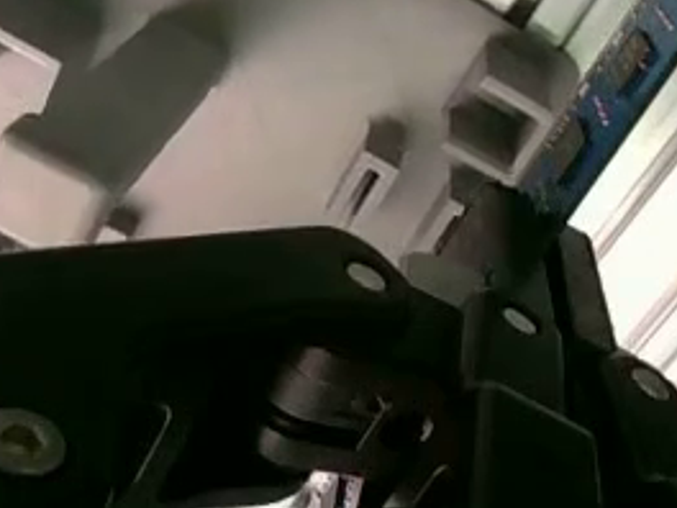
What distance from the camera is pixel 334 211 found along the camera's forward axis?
38.4 centimetres

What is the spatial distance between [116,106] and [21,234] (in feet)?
0.181

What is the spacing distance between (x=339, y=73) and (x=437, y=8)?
1.69 inches

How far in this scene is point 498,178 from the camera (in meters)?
0.352

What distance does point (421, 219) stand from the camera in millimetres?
401

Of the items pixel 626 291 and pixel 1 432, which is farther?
pixel 626 291

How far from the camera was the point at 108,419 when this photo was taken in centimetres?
8.2

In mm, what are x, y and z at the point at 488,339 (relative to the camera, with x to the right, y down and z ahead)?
(17, 10, 115)

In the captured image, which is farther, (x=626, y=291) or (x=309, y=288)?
(x=626, y=291)

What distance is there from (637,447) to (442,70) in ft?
0.920

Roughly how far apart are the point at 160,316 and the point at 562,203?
3.31 inches

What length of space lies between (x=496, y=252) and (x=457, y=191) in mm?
237

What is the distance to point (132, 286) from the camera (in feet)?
0.321

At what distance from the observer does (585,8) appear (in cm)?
36.2

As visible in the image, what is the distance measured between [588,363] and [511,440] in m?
0.038

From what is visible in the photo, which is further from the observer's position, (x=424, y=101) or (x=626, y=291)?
(x=626, y=291)

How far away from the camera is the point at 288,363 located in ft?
0.356

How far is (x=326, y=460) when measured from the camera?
4.46 inches

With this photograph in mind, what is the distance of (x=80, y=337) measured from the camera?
8.9 cm

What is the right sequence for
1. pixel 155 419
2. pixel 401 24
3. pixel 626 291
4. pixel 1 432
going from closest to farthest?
1. pixel 1 432
2. pixel 155 419
3. pixel 401 24
4. pixel 626 291

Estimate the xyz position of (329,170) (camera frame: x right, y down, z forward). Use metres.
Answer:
(-0.003, -0.032, 0.399)

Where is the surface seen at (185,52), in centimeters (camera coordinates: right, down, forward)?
(-5.2, -7.0, 37.0)

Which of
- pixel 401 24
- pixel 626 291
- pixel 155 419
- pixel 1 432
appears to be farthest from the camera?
pixel 626 291
